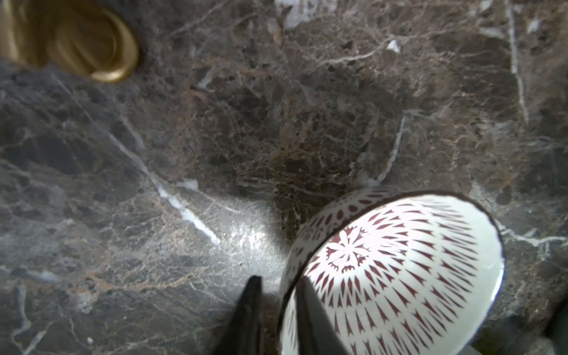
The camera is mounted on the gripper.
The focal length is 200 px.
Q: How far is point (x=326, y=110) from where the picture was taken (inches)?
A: 4.7 inches
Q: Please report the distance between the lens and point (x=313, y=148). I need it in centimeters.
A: 12.4 centimeters
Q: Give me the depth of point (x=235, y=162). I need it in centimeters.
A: 11.9 centimeters
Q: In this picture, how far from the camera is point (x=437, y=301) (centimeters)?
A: 11.0 centimeters
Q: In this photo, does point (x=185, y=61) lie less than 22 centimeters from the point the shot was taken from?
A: yes
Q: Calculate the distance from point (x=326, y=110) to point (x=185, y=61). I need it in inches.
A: 3.1 inches
